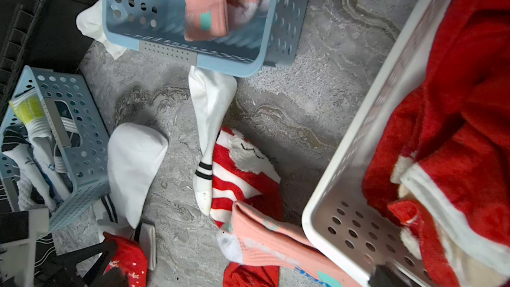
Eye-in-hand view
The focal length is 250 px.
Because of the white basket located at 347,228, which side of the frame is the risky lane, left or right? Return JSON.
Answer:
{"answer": "right"}
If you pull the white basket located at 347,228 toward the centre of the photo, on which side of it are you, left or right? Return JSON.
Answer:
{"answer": "left"}
